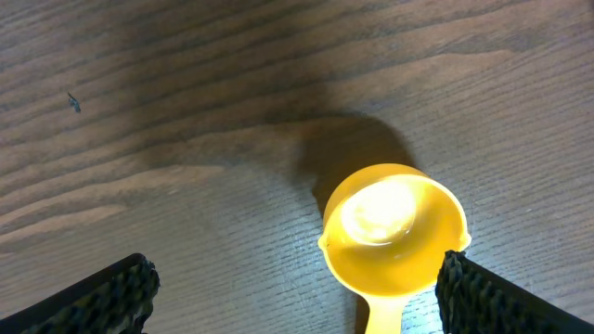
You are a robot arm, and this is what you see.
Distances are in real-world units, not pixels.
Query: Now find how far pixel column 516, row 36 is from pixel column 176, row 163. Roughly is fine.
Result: Around 19 centimetres.
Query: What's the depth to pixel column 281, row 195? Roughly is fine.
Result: Around 16 centimetres.
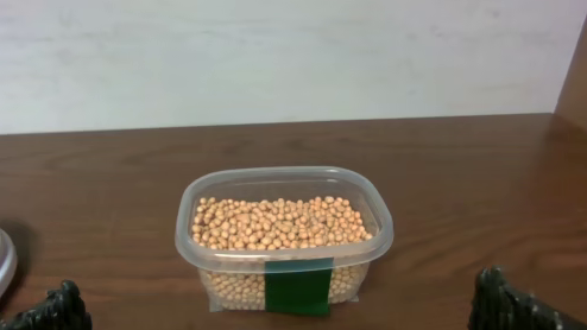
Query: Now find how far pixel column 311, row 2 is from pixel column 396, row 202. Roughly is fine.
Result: Around 31 centimetres.
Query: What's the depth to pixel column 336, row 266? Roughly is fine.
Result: Around 26 centimetres.
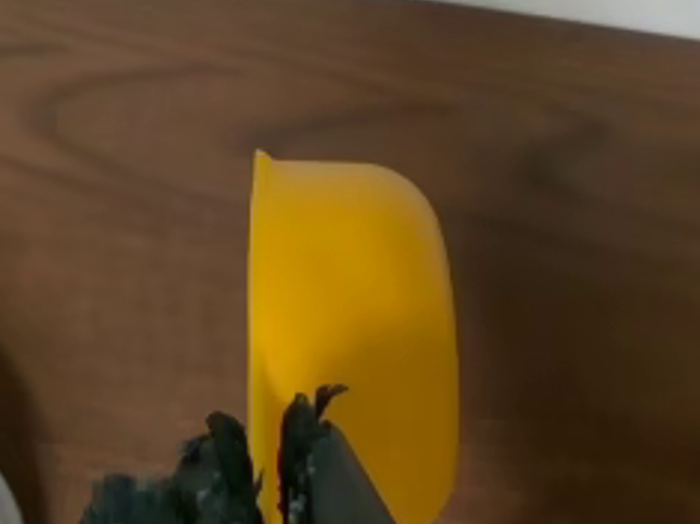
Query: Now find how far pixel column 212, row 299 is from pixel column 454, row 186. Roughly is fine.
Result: Around 13 centimetres.
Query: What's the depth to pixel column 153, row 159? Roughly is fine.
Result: Around 45 centimetres.
